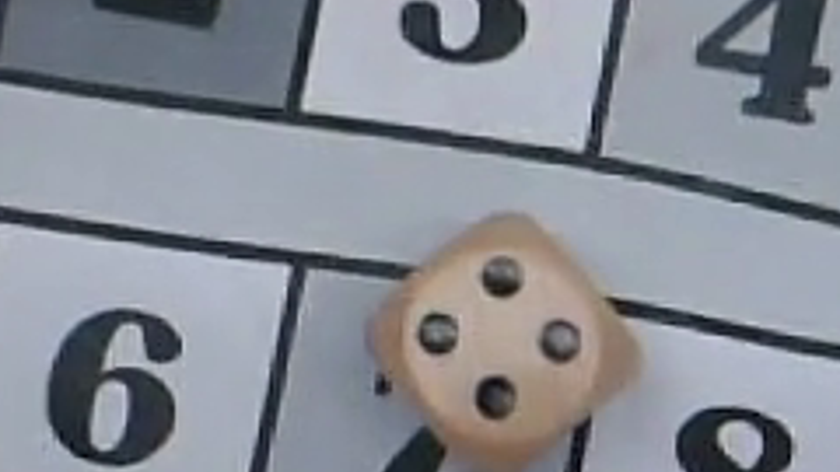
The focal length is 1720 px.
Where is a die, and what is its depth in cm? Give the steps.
Location: (502, 340)
Edges: (432, 260), (572, 430)
Span in pixels = sqrt((572 - 432)**2 + (430 - 260)**2) = 220 px
True span ~ 2.9 cm
Depth = focal length * true span / span in pixels = 1720 * 2.9 / 220 = 22.7 cm
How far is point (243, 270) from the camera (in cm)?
25.6
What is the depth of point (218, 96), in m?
0.258
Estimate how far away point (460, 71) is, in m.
0.257
